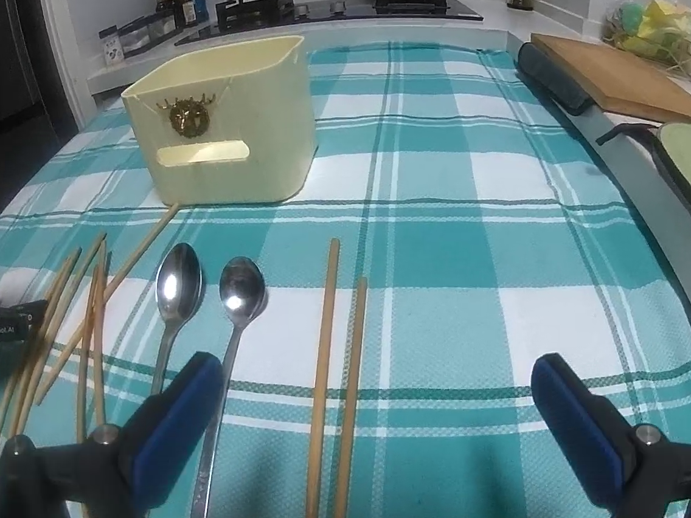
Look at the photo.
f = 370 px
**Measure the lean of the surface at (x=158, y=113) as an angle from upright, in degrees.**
0

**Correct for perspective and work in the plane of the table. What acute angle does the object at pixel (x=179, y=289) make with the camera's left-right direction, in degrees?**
76

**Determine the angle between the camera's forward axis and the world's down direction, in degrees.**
44

